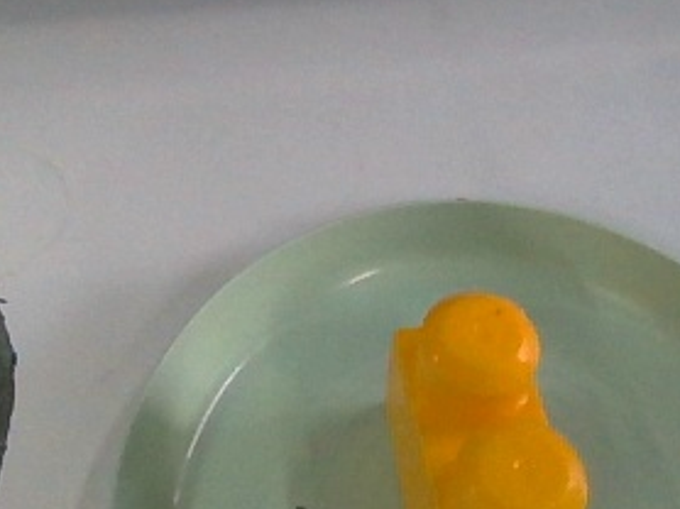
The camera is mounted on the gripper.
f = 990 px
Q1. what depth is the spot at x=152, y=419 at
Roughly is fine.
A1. 25 centimetres

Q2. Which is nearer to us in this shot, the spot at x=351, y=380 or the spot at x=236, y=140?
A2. the spot at x=351, y=380

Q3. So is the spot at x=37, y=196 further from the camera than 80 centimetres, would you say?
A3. nope

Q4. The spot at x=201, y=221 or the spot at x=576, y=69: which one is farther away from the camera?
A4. the spot at x=576, y=69

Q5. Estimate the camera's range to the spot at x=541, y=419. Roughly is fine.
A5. 21 centimetres

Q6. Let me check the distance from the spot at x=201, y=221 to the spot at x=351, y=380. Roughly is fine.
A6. 8 centimetres

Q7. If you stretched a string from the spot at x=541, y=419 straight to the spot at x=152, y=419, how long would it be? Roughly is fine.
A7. 10 centimetres

